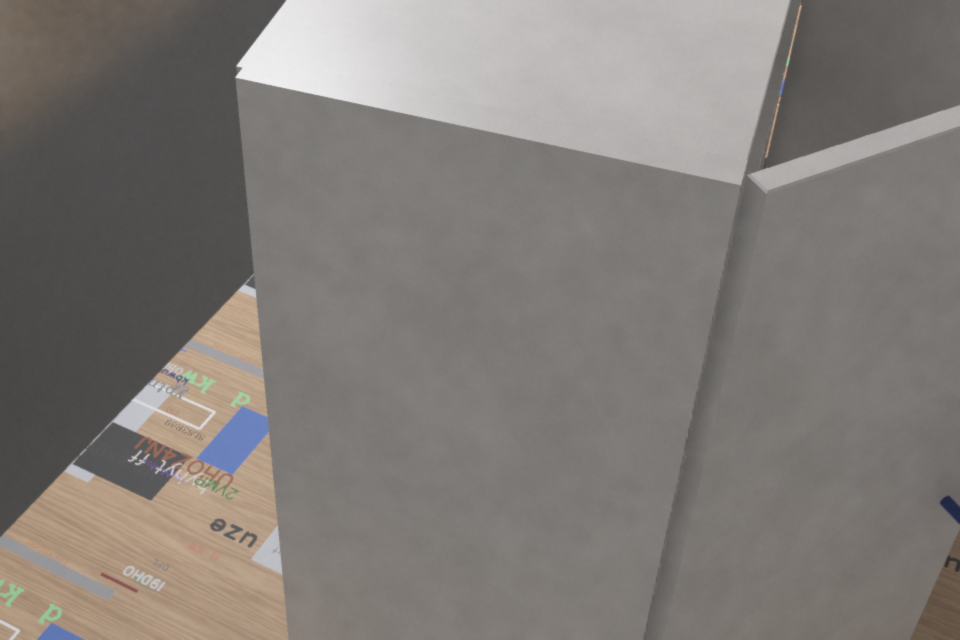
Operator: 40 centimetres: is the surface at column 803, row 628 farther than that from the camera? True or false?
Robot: true
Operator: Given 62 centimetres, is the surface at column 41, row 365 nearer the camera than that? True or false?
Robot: false
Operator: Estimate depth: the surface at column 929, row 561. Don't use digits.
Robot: ninety-three centimetres
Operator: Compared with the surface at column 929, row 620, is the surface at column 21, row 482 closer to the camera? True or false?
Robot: false
